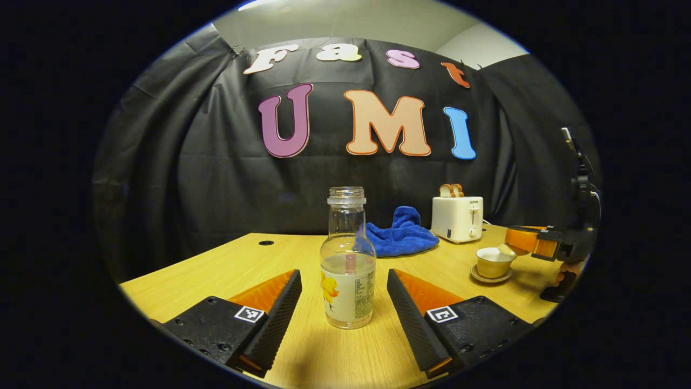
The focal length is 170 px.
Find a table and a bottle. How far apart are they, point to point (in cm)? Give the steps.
Table: at (216, 270), depth: about 27.5 cm
Bottle: at (347, 270), depth: about 14.4 cm
Gap in the image plane: about 31.0 cm
Depth gap = 27.5 - 14.4 = 13.1 cm
Straight-line distance = sqrt(gap in the image plane^2 + depth gap^2) = sqrt(31.0^2 + 13.1^2) = 33.7 cm
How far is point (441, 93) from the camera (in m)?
0.591
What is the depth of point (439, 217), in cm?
55.1
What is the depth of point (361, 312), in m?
0.149
